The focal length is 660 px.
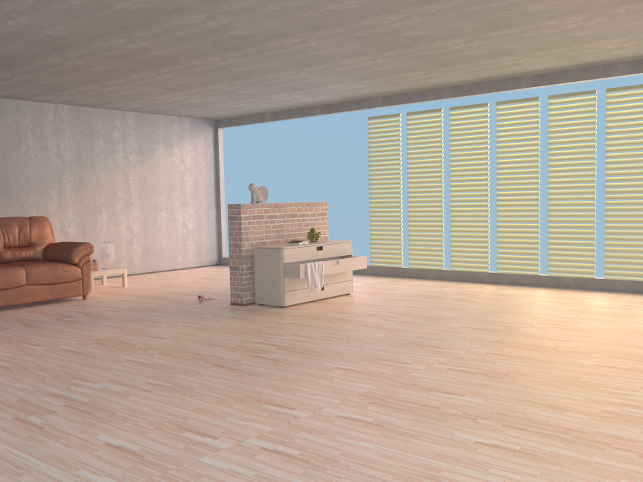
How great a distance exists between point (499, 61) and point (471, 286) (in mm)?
2660

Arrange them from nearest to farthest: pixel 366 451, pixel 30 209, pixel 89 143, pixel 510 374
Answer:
pixel 366 451, pixel 510 374, pixel 30 209, pixel 89 143

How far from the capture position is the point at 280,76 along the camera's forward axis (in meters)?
7.41

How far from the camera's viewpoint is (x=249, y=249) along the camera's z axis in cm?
688

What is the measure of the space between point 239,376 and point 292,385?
414 mm

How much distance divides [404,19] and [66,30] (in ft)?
8.80

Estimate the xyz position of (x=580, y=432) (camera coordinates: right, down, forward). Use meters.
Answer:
(1.17, 0.87, 2.96)

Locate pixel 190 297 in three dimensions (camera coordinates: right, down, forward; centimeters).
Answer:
(-151, 65, 757)

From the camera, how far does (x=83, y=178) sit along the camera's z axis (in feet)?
30.8

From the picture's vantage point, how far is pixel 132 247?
10043 mm

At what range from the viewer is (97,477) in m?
2.59

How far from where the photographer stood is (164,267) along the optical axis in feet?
34.4

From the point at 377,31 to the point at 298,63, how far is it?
55.5 inches

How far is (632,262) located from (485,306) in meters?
1.91

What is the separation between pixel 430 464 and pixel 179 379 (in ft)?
6.22

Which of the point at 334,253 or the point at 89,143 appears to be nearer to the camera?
the point at 334,253

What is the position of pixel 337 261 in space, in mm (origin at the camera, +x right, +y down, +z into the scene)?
(169, 216, 6956)

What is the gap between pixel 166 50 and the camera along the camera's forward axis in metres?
6.04

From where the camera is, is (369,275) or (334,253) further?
(369,275)

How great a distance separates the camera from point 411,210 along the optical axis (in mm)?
8869

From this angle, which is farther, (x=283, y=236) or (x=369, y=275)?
(x=369, y=275)

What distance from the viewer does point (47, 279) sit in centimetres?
717

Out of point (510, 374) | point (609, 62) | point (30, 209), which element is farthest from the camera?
point (30, 209)
